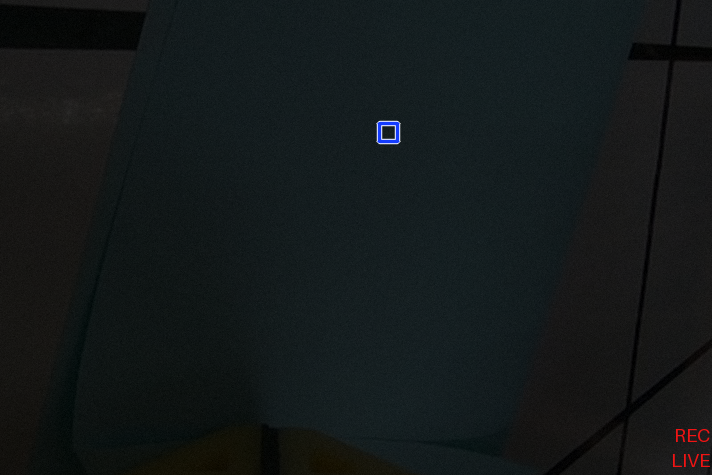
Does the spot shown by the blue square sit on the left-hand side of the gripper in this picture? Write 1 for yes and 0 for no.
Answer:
0
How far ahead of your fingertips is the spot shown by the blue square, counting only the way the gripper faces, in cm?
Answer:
3.0
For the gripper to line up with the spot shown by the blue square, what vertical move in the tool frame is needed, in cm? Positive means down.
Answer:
-3.6
